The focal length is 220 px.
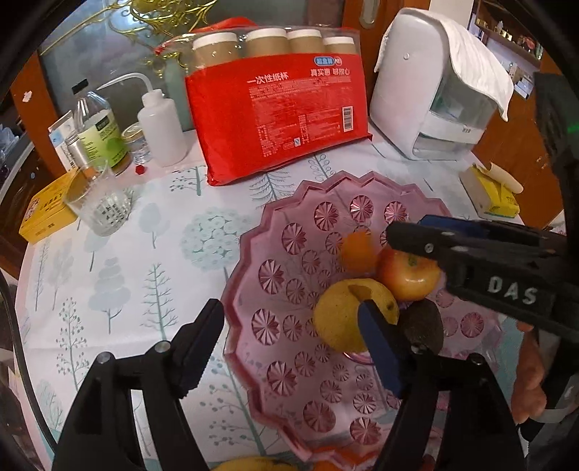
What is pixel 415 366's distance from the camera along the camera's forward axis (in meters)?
0.063

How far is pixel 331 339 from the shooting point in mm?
159

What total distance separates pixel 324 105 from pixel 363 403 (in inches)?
13.82

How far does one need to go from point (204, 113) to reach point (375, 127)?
36.1cm

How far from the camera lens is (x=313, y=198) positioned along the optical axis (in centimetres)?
21.0

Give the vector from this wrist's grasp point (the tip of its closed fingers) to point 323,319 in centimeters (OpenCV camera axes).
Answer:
(2.7, 2.2, 3.2)

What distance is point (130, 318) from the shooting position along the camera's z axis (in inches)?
7.62

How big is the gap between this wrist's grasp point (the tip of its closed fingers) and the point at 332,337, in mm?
57

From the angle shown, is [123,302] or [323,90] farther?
[323,90]

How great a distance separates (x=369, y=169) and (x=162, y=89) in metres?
0.427

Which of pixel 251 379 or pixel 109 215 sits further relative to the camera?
pixel 109 215

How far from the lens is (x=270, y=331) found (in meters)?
0.163

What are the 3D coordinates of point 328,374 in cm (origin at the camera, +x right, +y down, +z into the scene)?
(3.5, 11.2, 16.8)

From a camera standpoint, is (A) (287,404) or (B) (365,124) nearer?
(A) (287,404)

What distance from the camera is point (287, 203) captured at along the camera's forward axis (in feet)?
0.645

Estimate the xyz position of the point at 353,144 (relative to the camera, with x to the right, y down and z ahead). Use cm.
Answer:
(11.9, -18.3, 36.2)

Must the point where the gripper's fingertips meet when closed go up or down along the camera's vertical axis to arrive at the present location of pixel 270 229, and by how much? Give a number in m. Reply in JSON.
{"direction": "up", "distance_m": 0.048}

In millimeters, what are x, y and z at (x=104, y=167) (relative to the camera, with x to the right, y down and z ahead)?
(-232, -99, 198)

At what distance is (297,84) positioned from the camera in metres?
0.228

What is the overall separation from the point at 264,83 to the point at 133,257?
0.264 meters

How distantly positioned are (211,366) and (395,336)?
17.3 centimetres

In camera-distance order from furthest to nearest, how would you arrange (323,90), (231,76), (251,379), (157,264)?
(323,90) → (157,264) → (231,76) → (251,379)

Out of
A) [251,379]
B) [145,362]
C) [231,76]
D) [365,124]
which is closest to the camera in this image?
[145,362]

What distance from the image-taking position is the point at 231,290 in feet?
0.495

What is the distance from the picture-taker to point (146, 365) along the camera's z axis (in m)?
0.062

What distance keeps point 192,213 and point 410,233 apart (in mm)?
249

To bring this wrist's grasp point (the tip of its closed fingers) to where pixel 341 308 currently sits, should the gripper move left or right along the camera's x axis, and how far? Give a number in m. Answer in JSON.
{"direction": "right", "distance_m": 0.040}
